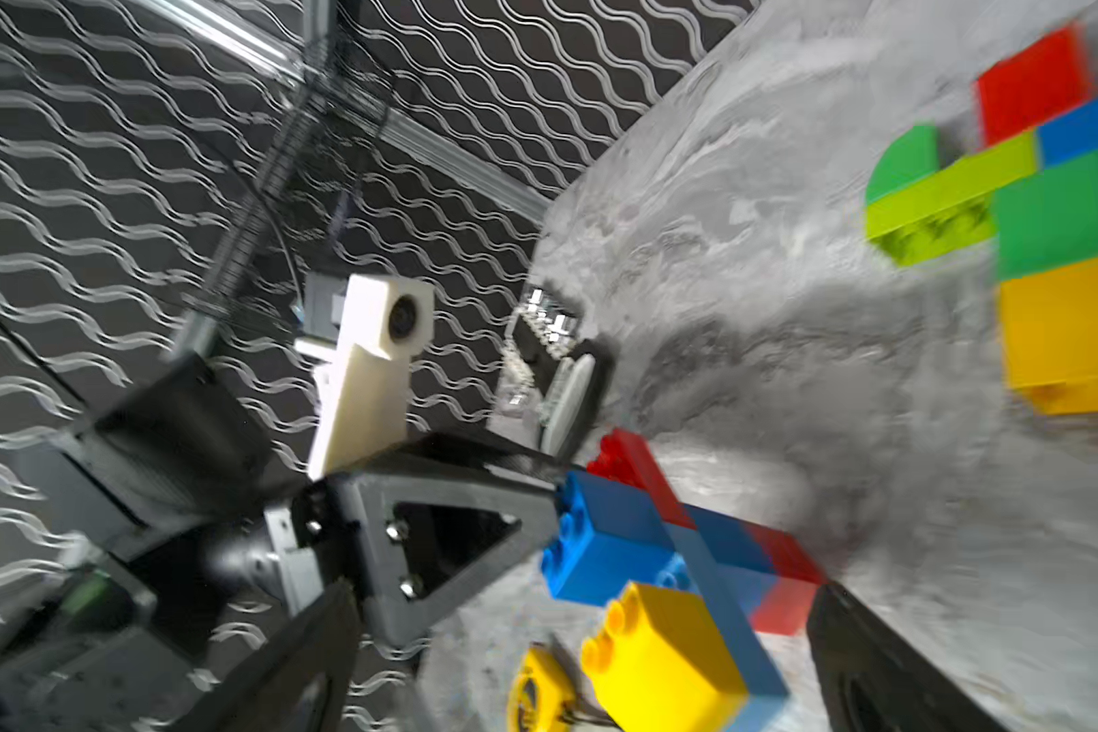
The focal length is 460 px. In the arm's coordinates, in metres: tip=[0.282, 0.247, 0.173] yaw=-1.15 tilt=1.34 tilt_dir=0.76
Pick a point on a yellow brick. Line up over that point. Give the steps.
Yellow brick: pixel (661, 681)
Going straight down, the gripper lands at: (956, 684)
Offset right in the picture ≈ -0.024 m
Offset up in the picture ≈ -0.006 m
Picture right, in the arm's axes = (cos(yaw), sin(yaw)) = (cos(-1.15), sin(-1.15)) = (0.408, -0.913)
Picture up, in the arm's axes = (-sin(yaw), cos(yaw)) = (0.913, 0.408)
Move = offset right × picture right + offset up × picture up = -0.024 × (0.408, -0.913) + (-0.006) × (0.913, 0.408) = (-0.015, 0.019) m
New position = tip + move = (0.282, 0.247) + (-0.015, 0.019) = (0.267, 0.266) m
Length of the move = √((-0.015)² + 0.019²) = 0.024 m
Lined up already (within 0.02 m)? 0.024 ≥ 0.02, so no
